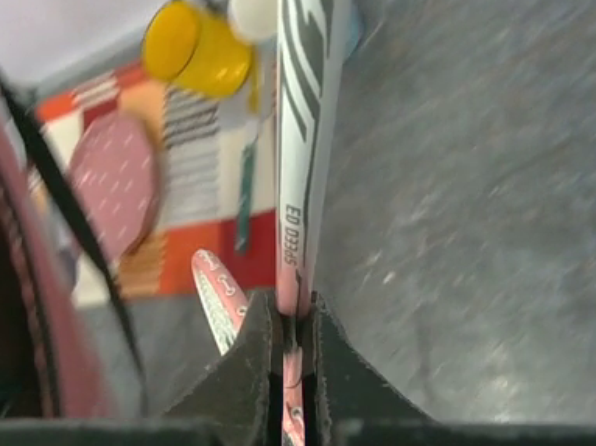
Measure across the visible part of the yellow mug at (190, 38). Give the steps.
True size ≈ 11.5 cm
Endpoints: (156, 15), (247, 78)
Apparent size = √((247 − 156)² + (78 − 15)²) = 111 px
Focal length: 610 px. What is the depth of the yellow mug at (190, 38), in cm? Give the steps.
Depth = focal length × true size / apparent size = 610 × 11.5 / 111 = 63.2 cm
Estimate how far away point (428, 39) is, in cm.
54.3
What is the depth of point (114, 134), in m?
0.793
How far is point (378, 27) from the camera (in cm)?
57.8
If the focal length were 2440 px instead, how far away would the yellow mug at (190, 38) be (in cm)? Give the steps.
Depth = focal length × true size / apparent size = 2440 × 11.5 / 111 = 252.8 cm
